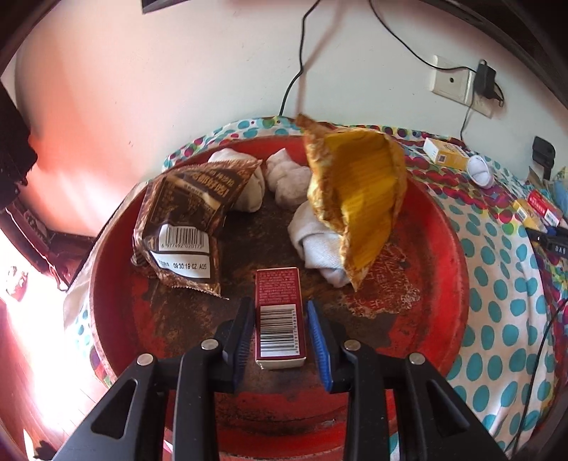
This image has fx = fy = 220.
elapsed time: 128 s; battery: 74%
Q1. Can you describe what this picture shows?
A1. A two-fingered black gripper reaches around a small box on a round tray that also holds crumpled packets and white cloth bundles, on a table with a patterned cloth.

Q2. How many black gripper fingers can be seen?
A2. Two

Q3. Which is nearer to us in this shot, the brown snack bag located at column 188, row 223 or the small dark red box located at column 280, row 317?
A3. The small dark red box.

Q4. Need depth of the point at column 407, row 300 from the camera.
A4. 15.2 cm.

Q5. I need to know if the point at column 289, row 411 is closer than 8 cm to the camera. (Y/N)
A5. N.

Q6. Find the real distance, not the image one, between the small dark red box located at column 280, row 317 and the point at column 331, row 420.
A6. 7.8 cm.

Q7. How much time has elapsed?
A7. 128 s

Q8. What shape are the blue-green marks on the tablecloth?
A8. They are round dots.

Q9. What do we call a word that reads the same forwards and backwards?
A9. It is called a palindrome.

